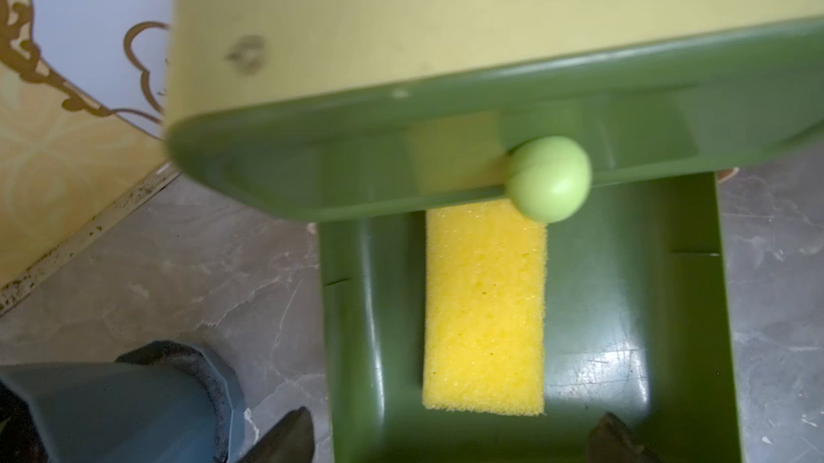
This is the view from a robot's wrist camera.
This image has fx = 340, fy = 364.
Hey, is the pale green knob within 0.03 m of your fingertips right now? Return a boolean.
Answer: false
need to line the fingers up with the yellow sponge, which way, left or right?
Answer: right
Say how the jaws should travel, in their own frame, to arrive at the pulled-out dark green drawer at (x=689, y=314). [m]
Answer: right by 0.131 m / down by 0.026 m / forward by 0.081 m
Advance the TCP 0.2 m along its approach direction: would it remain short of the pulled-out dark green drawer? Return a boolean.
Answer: false
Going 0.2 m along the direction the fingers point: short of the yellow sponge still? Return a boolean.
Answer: false
